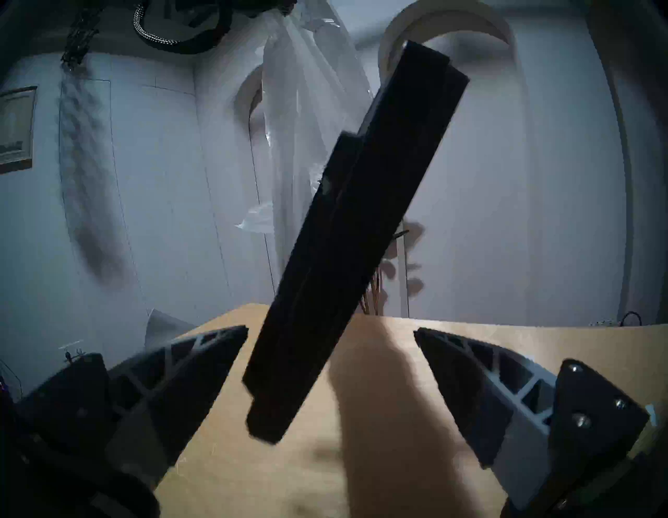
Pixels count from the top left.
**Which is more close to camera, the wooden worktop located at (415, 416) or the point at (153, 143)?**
The wooden worktop located at (415, 416).

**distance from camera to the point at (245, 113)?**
About 2.11 m.

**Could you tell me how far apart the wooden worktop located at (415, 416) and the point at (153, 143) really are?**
About 2.42 m.

